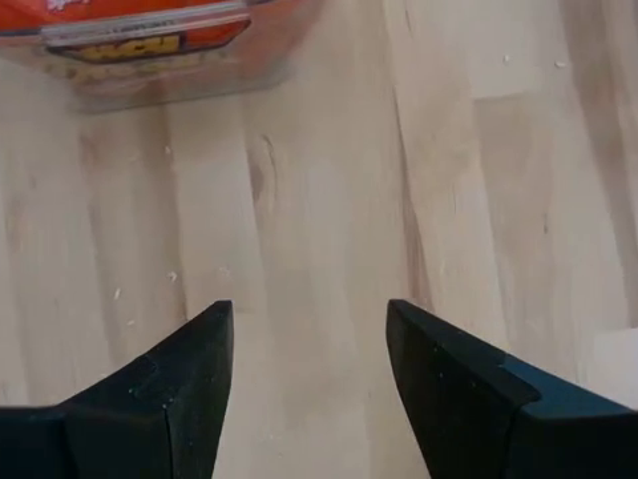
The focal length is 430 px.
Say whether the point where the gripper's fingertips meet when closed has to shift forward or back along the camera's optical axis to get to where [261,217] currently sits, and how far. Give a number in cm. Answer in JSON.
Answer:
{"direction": "forward", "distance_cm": 13.6}

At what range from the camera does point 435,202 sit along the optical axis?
26.4cm

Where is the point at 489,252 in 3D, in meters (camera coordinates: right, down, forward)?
(0.101, 0.008, 0.269)

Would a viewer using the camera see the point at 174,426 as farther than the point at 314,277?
No

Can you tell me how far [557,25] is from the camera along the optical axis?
0.924ft

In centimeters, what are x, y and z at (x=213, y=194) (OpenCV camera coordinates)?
(-6.1, -2.5, 24.1)

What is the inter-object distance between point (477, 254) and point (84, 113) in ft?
0.796

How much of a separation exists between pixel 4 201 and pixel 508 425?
259mm

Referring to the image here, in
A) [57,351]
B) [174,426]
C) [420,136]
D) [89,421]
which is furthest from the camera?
[420,136]

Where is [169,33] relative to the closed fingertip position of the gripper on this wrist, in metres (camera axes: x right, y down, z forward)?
(-0.053, -0.094, 0.042)

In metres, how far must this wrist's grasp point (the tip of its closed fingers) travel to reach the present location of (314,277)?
0.140

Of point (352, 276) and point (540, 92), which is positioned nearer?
point (352, 276)

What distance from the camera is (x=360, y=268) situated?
0.255 metres

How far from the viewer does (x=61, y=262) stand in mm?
224

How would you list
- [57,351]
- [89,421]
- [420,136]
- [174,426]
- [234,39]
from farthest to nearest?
1. [420,136]
2. [57,351]
3. [234,39]
4. [174,426]
5. [89,421]

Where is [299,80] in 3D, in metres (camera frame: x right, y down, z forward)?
(-0.012, -0.093, 0.252)

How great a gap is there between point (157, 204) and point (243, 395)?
119 millimetres

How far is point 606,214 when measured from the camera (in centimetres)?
28.4

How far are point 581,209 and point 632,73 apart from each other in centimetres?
9.2

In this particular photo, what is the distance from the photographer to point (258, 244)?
9.62 inches

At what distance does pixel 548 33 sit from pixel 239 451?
31.1 centimetres

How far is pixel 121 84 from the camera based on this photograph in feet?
0.757

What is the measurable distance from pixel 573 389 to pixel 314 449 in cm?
20.7

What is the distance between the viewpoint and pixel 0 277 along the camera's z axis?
0.218 metres

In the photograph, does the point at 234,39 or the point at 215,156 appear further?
the point at 215,156

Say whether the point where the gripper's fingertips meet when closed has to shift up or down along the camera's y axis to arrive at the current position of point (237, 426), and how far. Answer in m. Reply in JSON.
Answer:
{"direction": "down", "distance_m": 0.086}

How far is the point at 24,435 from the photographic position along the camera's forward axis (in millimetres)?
32
